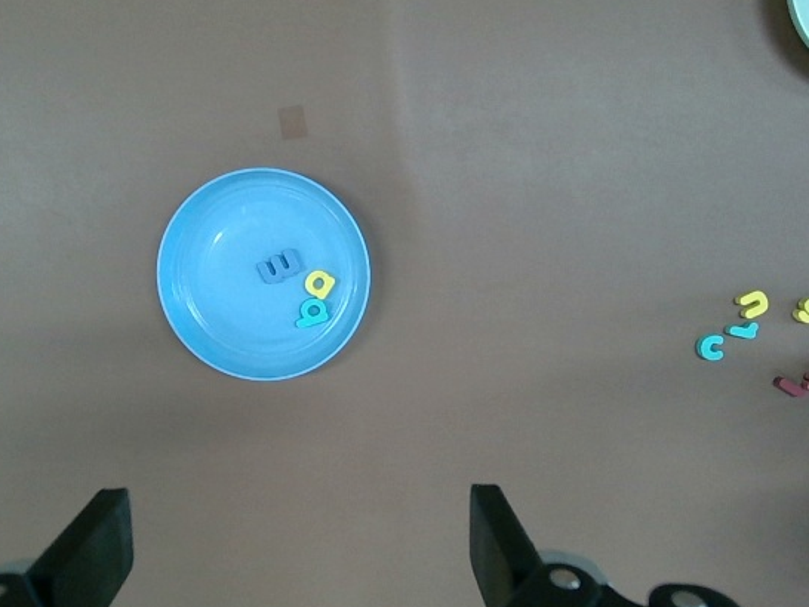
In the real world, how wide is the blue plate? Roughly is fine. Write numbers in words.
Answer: one hundred ninety-nine millimetres
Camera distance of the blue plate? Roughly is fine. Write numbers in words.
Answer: five hundred fifty-six millimetres
